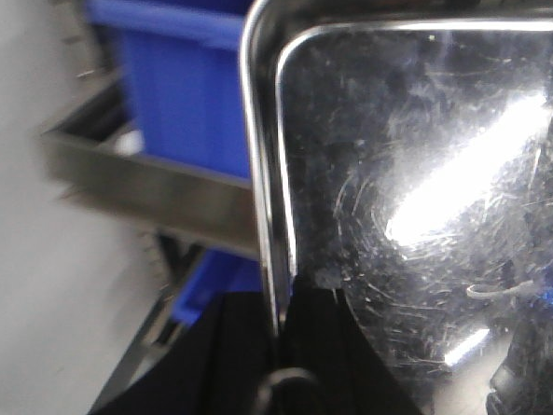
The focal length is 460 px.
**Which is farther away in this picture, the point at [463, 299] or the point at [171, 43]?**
point at [171, 43]

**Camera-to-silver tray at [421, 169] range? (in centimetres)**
15.2

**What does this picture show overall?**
A close view of a scratched, shiny metal surface with a raised rim, with blurry blue containers on a metal rack or shelf behind it and a dark gripper at the bottom.

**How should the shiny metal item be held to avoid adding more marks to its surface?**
Gently, by its rim

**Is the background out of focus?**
Yes, it's blurry

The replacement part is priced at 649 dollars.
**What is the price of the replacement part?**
The replacement part costs 649 dollars.

